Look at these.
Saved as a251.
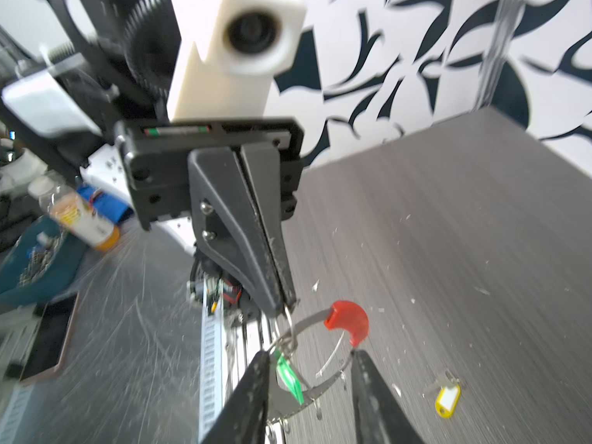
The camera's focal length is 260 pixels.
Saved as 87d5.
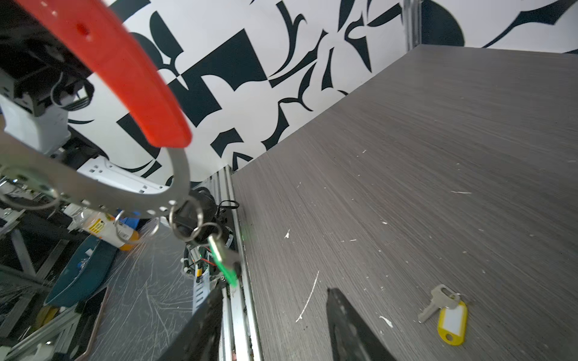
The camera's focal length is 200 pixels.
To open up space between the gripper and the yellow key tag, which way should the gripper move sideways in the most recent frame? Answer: Left
